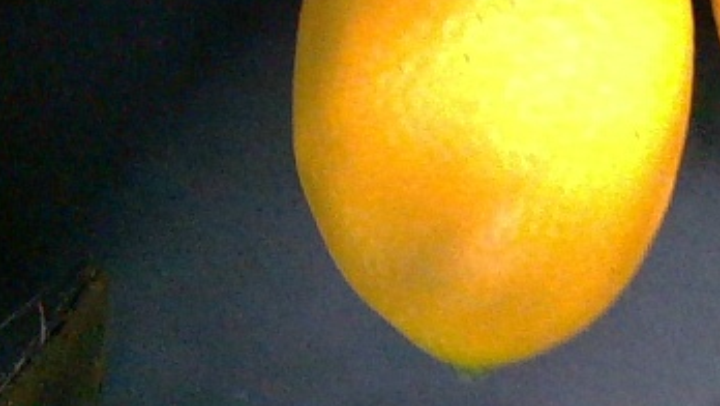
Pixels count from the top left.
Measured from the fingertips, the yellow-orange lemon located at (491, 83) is 27 millimeters away.
